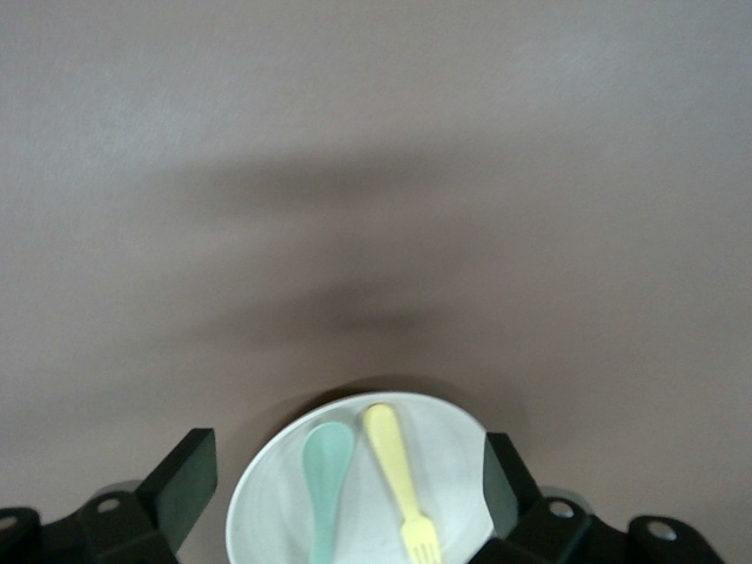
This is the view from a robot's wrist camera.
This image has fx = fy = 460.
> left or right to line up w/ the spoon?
left
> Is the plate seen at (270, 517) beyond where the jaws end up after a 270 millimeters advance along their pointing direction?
no
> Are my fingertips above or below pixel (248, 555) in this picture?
above
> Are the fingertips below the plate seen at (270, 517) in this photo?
no
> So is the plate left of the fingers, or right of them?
left
